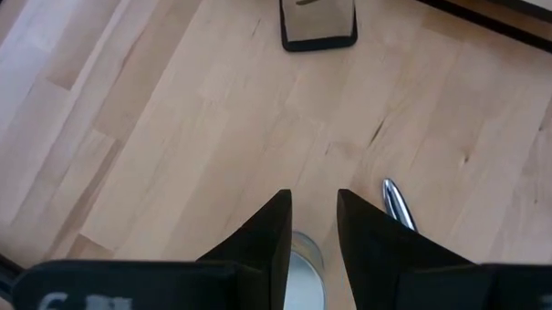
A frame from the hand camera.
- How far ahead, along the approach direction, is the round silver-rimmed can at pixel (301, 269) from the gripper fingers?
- 3.5 inches.
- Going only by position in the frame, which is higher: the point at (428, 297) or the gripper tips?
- The gripper tips.
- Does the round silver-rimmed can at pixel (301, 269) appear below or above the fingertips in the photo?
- Below.
